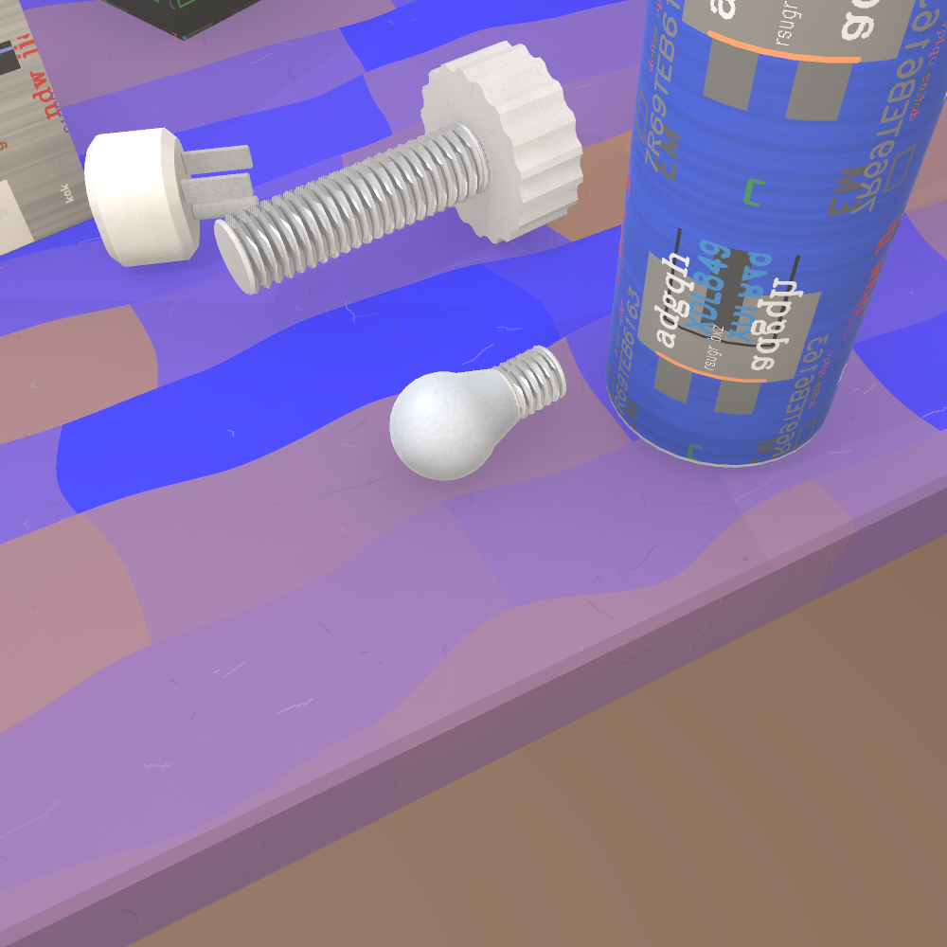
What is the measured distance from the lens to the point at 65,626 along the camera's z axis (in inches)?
8.29

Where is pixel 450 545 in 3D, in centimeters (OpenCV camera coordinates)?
(-0.5, 1.6, 22.1)

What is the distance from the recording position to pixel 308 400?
24.8 centimetres

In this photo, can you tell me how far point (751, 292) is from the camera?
0.615ft

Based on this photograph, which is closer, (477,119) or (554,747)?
(477,119)

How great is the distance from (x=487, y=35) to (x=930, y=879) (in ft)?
2.343

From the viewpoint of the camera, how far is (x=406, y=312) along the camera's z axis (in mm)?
267

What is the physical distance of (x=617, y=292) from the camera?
0.718 ft

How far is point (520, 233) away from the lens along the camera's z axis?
27.2 centimetres

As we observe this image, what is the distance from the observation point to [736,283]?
187 millimetres

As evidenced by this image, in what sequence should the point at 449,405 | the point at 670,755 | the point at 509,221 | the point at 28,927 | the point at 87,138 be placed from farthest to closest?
the point at 670,755 > the point at 87,138 > the point at 509,221 > the point at 449,405 > the point at 28,927

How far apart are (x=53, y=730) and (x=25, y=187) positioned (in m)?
0.156

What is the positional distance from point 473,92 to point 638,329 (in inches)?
3.25

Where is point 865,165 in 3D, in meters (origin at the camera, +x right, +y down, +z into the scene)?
(0.064, -0.051, 0.167)

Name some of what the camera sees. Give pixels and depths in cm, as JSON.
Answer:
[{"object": "charger", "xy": [160, 193], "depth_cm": 25.7}, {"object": "bolt", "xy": [471, 154], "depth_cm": 25.8}]

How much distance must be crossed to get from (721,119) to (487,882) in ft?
2.365

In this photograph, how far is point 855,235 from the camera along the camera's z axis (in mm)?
179

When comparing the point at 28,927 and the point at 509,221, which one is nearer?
the point at 28,927
